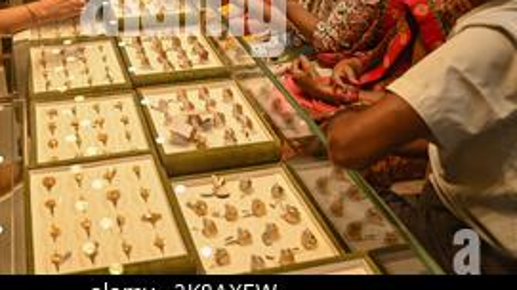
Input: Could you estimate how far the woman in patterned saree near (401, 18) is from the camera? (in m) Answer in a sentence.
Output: The woman in patterned saree near (401, 18) appears at a camera distance of 2.60 meters.
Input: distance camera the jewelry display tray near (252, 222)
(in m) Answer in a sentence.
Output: The jewelry display tray near (252, 222) lies at roughly 1.88 meters from the camera.
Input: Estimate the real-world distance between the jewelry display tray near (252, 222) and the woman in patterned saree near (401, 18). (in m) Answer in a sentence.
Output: The estimated distance from the woman in patterned saree near (401, 18) to the jewelry display tray near (252, 222) is 0.93 meters.
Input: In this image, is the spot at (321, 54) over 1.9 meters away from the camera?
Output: yes
